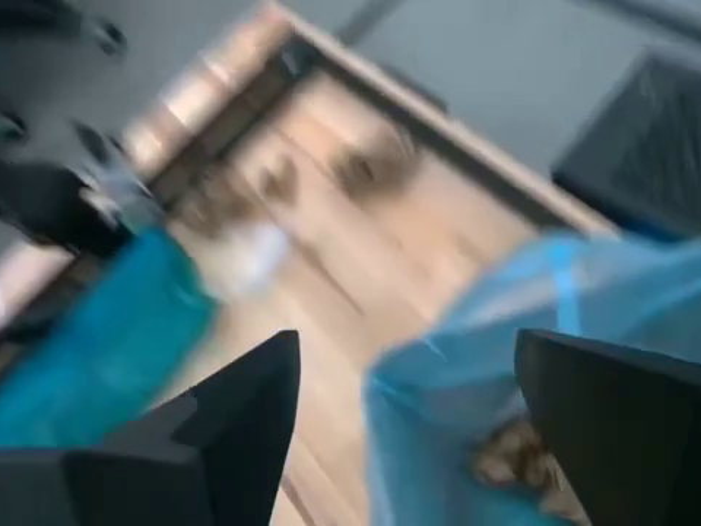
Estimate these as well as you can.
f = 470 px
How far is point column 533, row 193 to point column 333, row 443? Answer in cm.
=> approx. 31.8 cm
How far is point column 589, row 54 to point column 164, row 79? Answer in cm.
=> approx. 159.9 cm
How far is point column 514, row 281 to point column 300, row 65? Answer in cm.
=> approx. 52.1 cm
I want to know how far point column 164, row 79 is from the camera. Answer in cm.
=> approx. 197.1 cm
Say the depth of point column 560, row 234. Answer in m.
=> approx. 0.450 m
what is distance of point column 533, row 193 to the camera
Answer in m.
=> approx. 0.471 m
